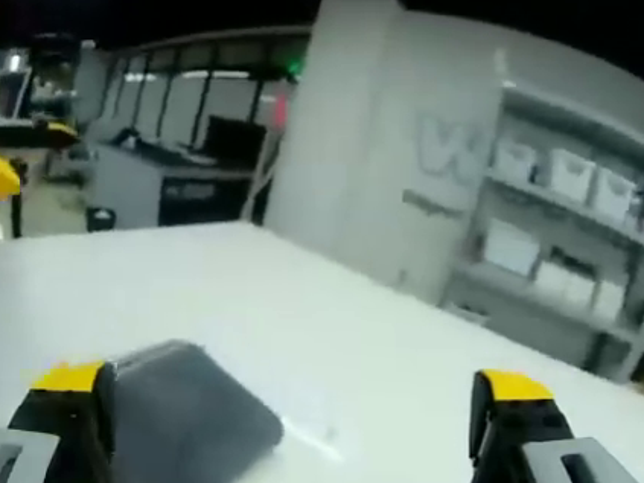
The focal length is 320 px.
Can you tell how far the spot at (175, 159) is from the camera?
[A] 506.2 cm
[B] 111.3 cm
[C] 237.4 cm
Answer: C
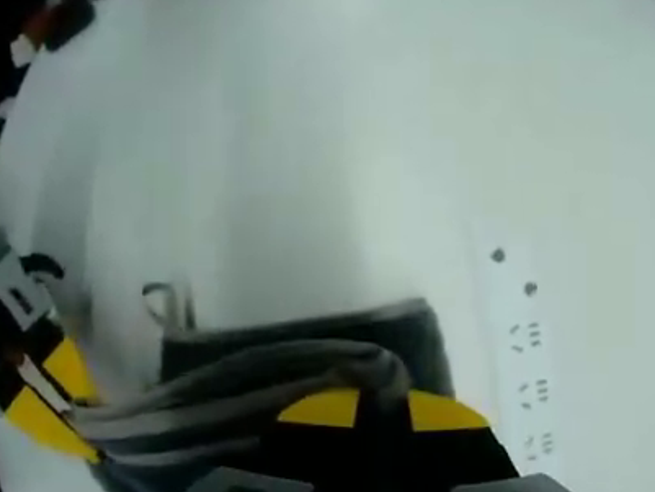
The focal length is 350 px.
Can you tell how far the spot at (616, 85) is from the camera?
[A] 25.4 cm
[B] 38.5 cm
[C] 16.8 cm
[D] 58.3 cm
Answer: A
